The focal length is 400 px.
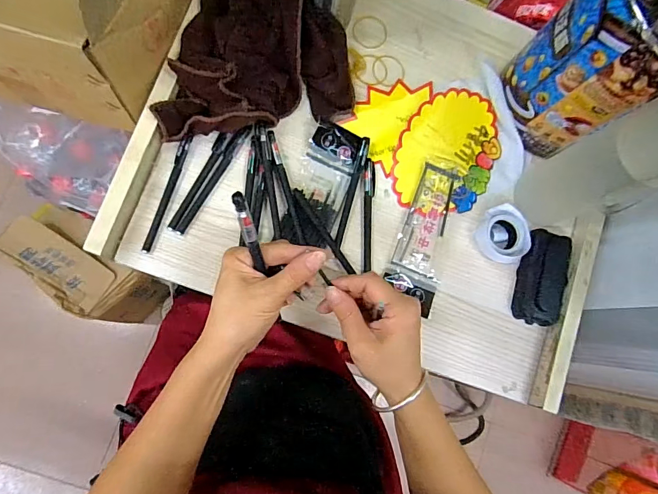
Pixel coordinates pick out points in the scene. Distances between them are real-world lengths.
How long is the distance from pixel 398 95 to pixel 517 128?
142mm

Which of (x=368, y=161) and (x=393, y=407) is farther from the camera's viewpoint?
(x=368, y=161)

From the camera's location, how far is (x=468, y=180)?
49.0cm

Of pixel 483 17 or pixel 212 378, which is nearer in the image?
pixel 212 378

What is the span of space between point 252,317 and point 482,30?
0.46m

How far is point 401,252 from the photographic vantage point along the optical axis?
465mm

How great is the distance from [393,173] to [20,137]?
0.45 m

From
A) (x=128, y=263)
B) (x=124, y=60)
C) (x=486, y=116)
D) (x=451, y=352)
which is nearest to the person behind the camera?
(x=124, y=60)

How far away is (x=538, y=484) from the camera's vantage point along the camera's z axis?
1.12m

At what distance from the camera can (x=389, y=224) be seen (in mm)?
471

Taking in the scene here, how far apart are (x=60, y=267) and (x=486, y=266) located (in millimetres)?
734

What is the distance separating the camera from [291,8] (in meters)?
0.43

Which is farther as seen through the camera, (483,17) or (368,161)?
(483,17)

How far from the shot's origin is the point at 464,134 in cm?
50.0

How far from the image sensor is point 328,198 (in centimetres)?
46.4

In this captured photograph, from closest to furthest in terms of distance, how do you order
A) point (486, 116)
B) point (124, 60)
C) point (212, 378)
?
point (212, 378), point (124, 60), point (486, 116)

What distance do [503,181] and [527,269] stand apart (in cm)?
10.9

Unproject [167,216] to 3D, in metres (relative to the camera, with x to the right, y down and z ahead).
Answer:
(-0.175, -0.030, 0.430)

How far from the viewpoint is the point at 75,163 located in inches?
24.04

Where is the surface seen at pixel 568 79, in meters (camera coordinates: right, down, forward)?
(0.228, -0.158, 0.414)

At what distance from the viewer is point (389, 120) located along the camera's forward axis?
492 millimetres

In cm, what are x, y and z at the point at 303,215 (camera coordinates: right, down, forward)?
(-3.0, -3.2, 44.7)

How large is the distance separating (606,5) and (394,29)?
0.22 meters
